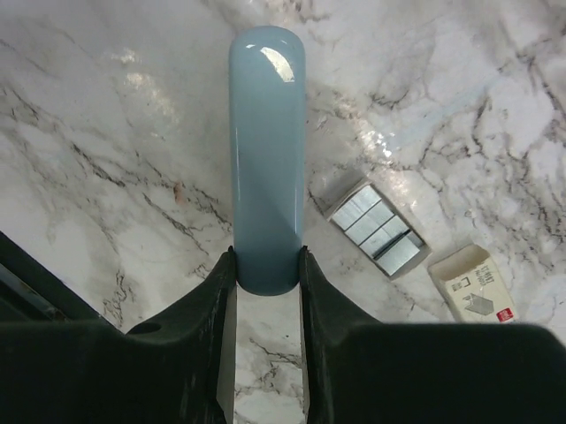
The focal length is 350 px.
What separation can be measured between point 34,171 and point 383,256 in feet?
0.61

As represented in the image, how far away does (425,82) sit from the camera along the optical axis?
0.17 meters

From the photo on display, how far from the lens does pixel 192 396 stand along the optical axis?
61 millimetres

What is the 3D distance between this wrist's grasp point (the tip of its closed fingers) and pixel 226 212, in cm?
5.1

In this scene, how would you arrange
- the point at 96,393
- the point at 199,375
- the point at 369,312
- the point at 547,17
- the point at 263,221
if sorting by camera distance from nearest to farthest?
the point at 96,393 → the point at 199,375 → the point at 263,221 → the point at 547,17 → the point at 369,312

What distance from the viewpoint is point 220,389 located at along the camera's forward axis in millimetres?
79

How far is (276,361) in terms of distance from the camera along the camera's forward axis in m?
0.23

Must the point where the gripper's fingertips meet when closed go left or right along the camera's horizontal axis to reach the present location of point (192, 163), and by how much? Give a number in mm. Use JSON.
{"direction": "left", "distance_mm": 41}

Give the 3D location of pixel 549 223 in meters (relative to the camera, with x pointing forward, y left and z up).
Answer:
(0.203, -0.156, -0.006)

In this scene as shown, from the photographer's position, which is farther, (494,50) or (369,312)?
(369,312)

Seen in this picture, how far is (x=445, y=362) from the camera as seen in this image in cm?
3.2

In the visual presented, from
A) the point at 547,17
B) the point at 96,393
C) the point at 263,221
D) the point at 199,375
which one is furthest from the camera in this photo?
the point at 547,17

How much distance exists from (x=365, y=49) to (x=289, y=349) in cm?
18.4

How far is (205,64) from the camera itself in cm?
15.8

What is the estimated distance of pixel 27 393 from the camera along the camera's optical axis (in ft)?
0.10

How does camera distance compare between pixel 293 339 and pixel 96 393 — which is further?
pixel 293 339

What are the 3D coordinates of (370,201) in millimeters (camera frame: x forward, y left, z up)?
(183, -45, 6)

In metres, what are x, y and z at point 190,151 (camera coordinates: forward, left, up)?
(0.174, 0.047, 0.031)

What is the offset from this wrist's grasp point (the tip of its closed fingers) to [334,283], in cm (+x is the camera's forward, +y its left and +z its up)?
(6.2, -3.6, -2.2)

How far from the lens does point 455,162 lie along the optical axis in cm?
18.4

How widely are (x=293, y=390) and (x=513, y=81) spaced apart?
232mm

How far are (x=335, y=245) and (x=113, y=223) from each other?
12.3 cm

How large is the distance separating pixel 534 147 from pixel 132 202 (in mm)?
216

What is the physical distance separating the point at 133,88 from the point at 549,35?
197mm

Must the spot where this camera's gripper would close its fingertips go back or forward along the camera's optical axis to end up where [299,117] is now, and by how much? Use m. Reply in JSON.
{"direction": "back", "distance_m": 0.025}

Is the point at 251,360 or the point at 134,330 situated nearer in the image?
the point at 134,330

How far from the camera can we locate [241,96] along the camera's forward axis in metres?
0.12
